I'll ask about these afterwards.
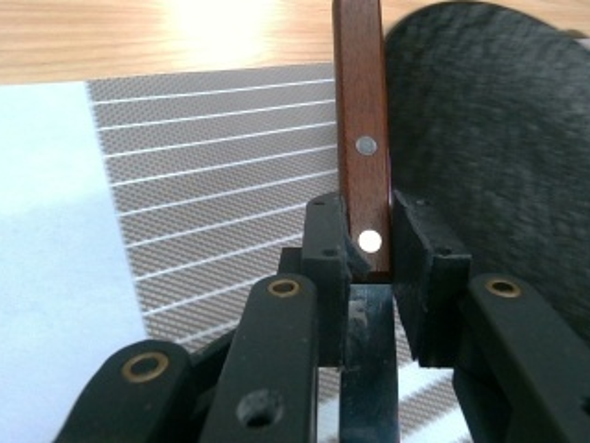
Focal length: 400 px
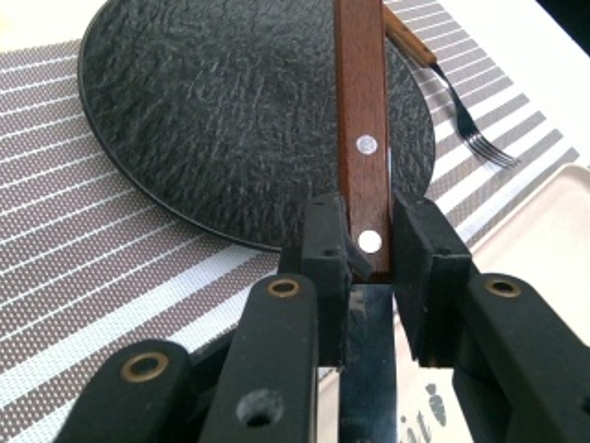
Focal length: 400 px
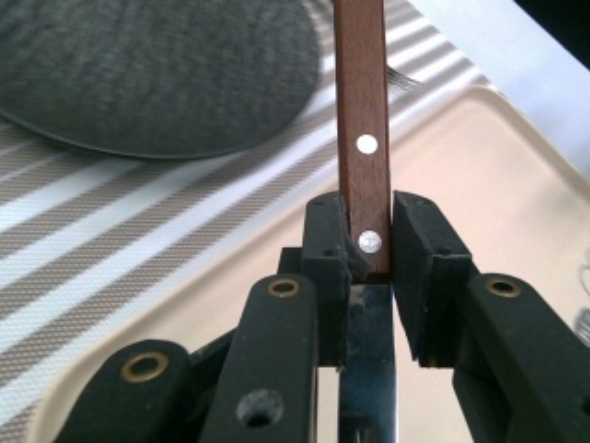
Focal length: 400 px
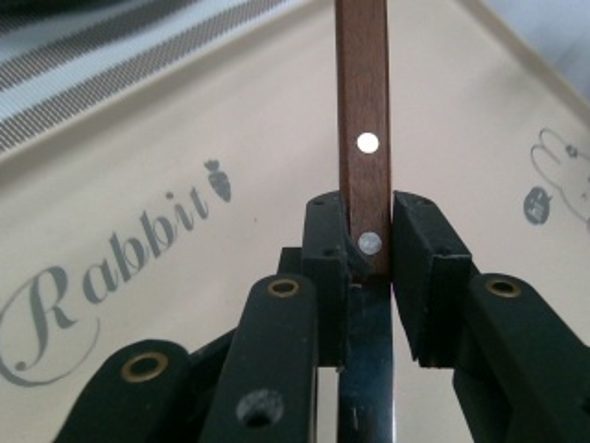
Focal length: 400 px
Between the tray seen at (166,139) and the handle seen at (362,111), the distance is 0.102 meters.
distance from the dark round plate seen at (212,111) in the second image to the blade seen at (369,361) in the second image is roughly 0.181 meters
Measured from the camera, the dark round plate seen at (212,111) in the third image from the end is 0.232 meters away.
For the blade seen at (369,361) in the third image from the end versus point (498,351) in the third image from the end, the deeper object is the blade seen at (369,361) in the third image from the end.
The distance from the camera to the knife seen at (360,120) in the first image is 0.107 meters.
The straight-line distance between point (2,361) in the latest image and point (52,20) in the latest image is 0.144 meters.
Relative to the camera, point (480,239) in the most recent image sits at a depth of 0.210 meters.
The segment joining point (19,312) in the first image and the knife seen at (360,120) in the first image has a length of 0.123 meters.
